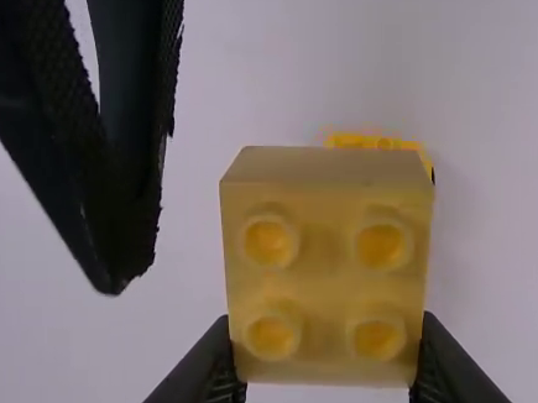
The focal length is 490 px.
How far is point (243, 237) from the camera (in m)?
0.073
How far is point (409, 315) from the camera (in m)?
0.077
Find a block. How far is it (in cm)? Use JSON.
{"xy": [327, 225], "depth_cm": 7.3}
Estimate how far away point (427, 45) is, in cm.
26.5
